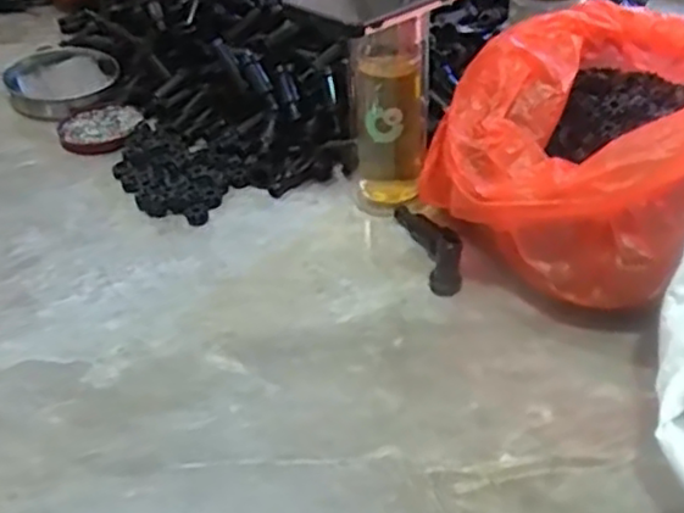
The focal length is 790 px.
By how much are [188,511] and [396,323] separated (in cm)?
18.9

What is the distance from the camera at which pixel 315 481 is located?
474mm

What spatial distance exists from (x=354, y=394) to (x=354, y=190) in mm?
236

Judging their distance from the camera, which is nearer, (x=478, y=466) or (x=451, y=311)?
(x=478, y=466)

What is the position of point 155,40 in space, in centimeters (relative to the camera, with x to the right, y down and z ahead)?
(-20.6, -24.0, 88.0)

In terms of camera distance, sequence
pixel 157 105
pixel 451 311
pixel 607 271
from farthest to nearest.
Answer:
1. pixel 157 105
2. pixel 451 311
3. pixel 607 271

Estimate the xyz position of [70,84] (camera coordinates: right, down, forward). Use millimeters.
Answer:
(-297, -189, 880)

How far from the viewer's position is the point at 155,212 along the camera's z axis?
0.689 m

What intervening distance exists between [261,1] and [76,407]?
1.566 ft

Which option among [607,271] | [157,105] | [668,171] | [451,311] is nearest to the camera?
[668,171]

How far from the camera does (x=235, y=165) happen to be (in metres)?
0.720

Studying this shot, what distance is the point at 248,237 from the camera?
657mm

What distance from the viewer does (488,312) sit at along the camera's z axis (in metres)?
0.567

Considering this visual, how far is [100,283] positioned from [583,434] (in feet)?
1.223

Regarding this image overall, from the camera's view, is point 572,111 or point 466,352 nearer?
point 466,352

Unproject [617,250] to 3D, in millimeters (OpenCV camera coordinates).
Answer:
(182, -4, 509)

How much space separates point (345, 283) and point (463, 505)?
20.6cm

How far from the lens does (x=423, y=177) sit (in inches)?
25.60

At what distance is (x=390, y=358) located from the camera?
0.542 m

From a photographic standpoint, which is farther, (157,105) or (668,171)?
(157,105)

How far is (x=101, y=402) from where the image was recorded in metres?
0.532

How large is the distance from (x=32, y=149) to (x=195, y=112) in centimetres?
16.3

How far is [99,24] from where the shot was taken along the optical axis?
92.1 centimetres
